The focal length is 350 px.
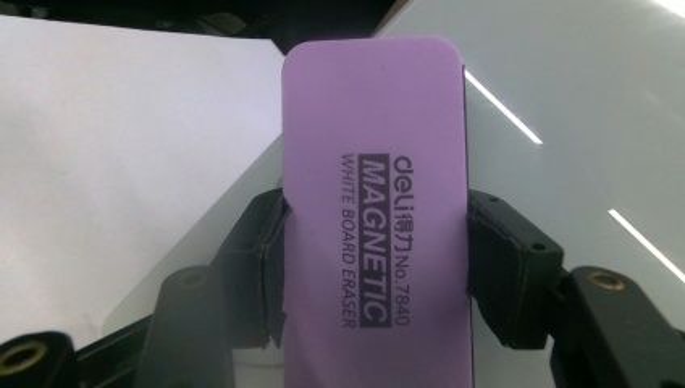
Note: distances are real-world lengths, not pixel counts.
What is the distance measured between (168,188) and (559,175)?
0.866ft

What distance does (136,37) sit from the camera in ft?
1.180

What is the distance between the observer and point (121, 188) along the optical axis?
0.258m

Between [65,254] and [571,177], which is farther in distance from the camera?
[65,254]

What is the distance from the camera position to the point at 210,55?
0.404m

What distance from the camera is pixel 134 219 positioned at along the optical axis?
0.818ft

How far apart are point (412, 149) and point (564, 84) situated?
0.263 ft

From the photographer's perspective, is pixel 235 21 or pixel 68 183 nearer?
pixel 68 183

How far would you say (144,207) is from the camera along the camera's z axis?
0.846 ft

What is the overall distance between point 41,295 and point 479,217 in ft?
0.783

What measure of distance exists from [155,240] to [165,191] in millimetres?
44

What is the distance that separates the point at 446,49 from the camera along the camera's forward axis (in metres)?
0.083

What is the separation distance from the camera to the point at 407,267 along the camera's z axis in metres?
0.080

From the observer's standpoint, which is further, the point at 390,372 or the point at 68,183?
the point at 68,183

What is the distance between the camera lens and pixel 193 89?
35.7 centimetres

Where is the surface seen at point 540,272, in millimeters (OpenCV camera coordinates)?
(37, 15, 66)

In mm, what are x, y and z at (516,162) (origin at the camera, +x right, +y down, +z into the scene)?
(64, -12, 127)

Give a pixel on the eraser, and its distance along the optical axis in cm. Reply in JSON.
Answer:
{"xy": [375, 210], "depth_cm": 8.2}
